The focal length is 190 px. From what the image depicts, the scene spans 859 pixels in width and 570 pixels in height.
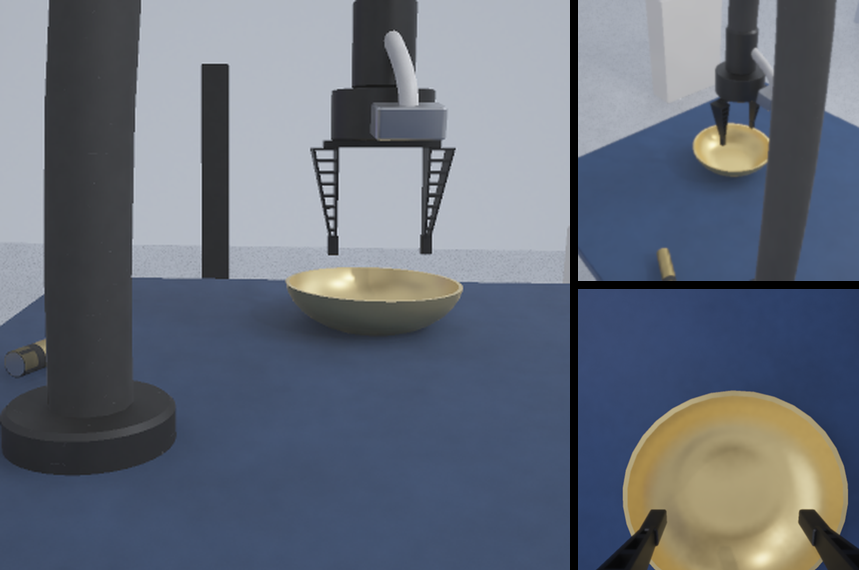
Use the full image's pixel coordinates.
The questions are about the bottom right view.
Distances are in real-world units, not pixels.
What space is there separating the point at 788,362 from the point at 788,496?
106 millimetres

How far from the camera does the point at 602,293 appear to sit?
14.2 centimetres

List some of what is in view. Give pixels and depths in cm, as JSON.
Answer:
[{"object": "bowl", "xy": [735, 491], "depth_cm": 16.1}]

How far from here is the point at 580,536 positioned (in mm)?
174

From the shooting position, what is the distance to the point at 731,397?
11.9cm

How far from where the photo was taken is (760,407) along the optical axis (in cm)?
12.9

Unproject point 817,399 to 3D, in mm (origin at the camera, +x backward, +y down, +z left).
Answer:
(-153, -24, -77)

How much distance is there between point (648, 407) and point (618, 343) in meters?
0.053

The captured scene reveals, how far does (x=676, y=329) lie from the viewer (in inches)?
5.72

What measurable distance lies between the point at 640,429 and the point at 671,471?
42mm

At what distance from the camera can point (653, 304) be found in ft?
0.468

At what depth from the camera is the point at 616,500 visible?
168 millimetres

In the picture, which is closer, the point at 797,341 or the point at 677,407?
the point at 677,407

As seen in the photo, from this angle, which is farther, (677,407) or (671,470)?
(671,470)

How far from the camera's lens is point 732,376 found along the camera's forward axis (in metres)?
0.150

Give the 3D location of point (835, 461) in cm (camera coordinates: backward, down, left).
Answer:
(-12.2, 2.0, -7.3)
